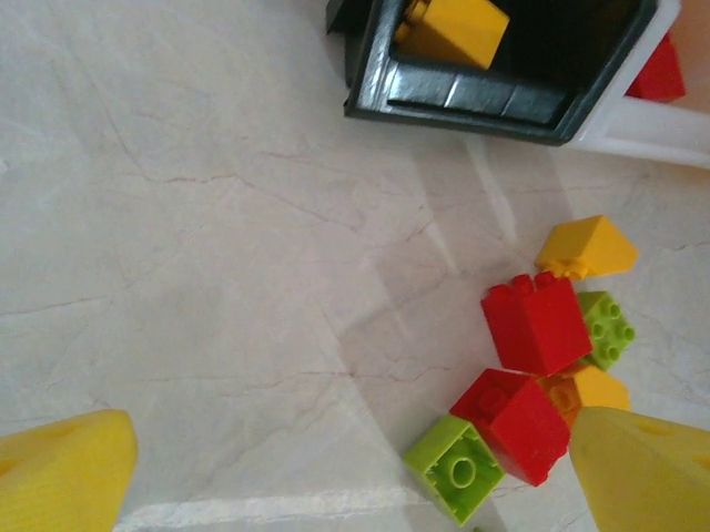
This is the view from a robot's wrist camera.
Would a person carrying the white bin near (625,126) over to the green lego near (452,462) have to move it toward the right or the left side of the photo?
Left.
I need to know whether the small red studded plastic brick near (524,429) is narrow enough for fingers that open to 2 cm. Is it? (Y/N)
N.
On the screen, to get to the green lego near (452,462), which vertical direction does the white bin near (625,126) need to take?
Down.
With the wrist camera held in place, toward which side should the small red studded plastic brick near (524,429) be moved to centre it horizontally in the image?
Left.
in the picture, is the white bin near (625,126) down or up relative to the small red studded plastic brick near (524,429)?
Up.
